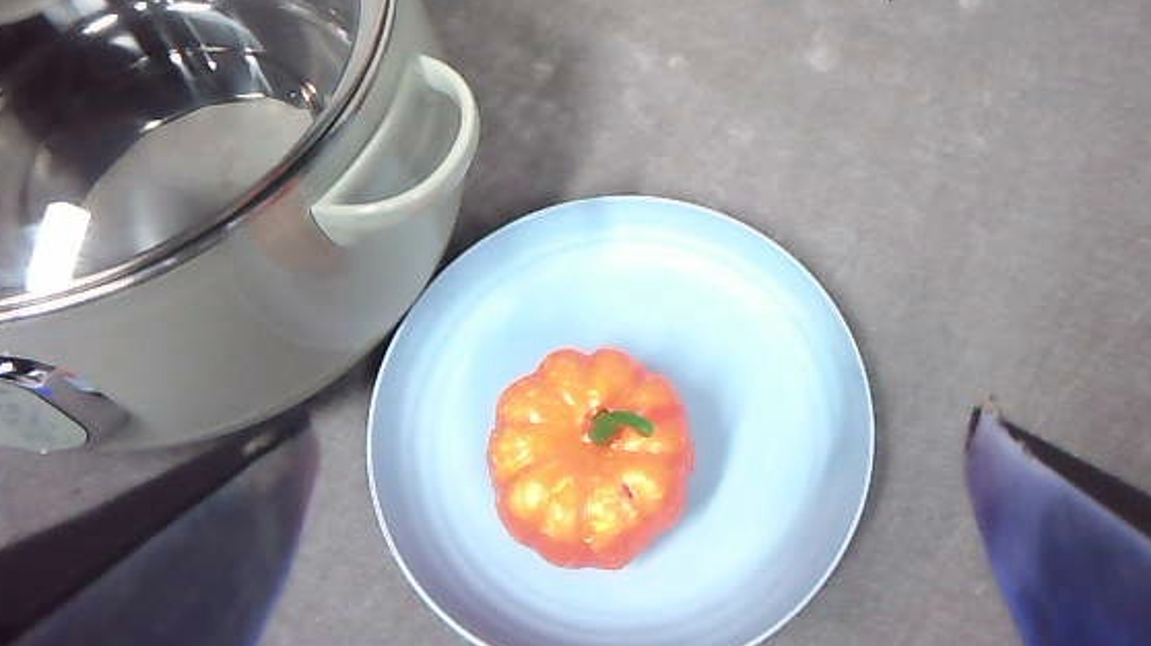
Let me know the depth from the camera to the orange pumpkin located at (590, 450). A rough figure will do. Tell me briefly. 33 cm.
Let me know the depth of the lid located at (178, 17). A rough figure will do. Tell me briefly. 44 cm.
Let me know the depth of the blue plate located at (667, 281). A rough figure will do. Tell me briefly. 42 cm.
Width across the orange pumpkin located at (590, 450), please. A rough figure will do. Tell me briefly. Something like 7 cm.
